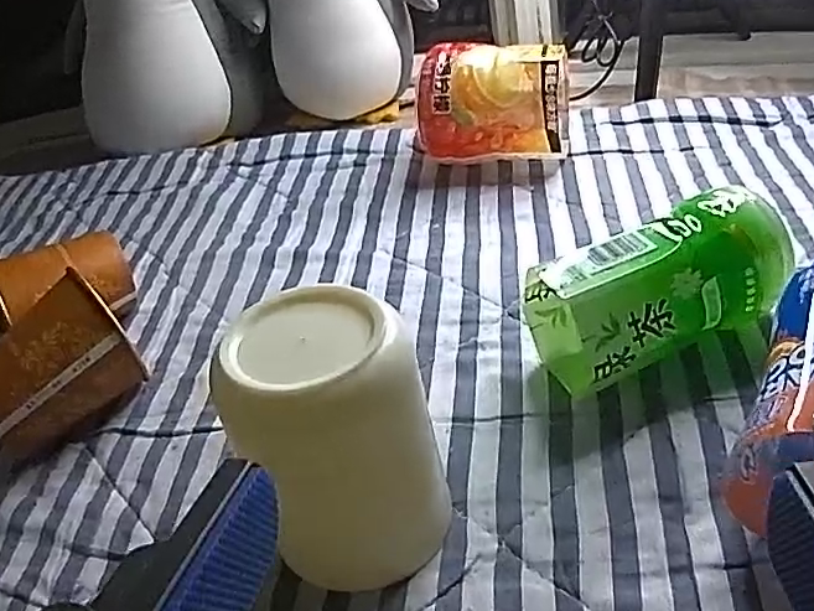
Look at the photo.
### With x increasing to the right across the image, is the x-coordinate of the cream cup at (337, 436) less than that of the green bottle at (659, 306)?
Yes

### If the image is rotated 180 degrees, which side of the cream cup at (337, 436) does the green bottle at (659, 306) end up on: left or right?
Left

### If a loop walks image rows from top to bottom, which of the green bottle at (659, 306) or the cream cup at (337, 436) does it hit first?
The green bottle

